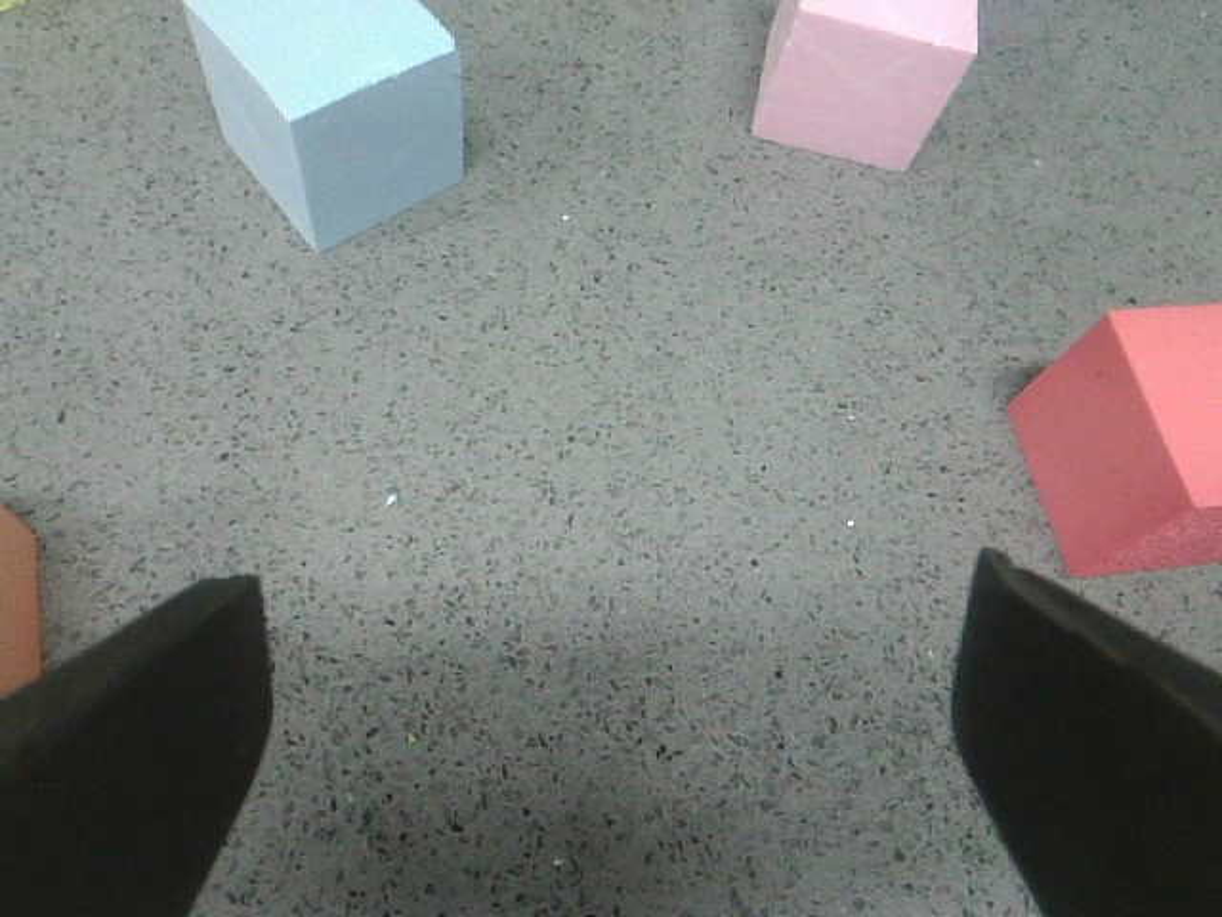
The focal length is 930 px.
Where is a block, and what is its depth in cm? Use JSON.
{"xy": [337, 96], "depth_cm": 26.9}
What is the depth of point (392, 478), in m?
0.282
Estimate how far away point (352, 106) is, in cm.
27.4
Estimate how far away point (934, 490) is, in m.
0.304
